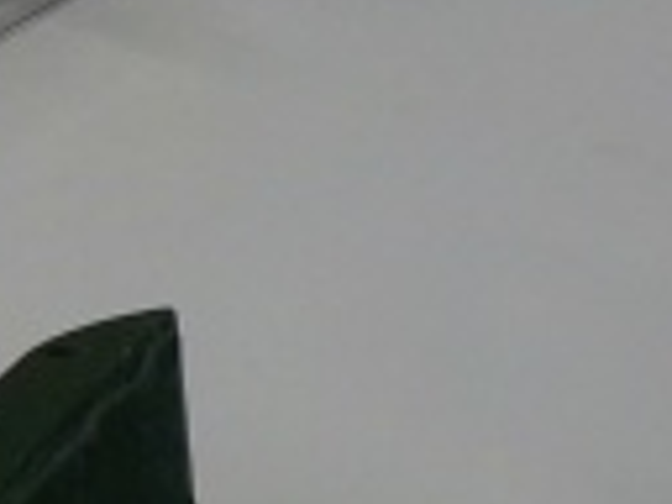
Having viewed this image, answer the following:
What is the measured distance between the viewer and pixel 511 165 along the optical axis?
0.947ft

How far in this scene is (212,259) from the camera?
0.907 ft

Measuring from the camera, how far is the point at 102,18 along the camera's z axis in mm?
372

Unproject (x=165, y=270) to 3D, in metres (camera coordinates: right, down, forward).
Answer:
(-0.038, 0.005, 0.277)

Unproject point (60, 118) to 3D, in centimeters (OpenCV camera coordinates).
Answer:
(-7.3, -3.6, 33.2)

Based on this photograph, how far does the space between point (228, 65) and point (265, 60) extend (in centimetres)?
1.1

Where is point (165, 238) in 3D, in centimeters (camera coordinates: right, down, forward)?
(-3.9, -0.3, 28.6)

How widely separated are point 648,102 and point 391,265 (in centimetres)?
9.1

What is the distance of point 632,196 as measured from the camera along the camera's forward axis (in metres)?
0.27

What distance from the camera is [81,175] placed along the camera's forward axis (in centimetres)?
30.9

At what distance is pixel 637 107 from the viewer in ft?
0.98

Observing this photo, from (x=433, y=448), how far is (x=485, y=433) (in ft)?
0.04

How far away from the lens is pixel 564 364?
0.769ft

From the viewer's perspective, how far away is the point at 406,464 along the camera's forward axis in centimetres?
22.1

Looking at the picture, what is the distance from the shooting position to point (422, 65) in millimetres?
329

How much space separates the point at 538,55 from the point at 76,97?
131mm

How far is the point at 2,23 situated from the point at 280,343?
0.574 feet
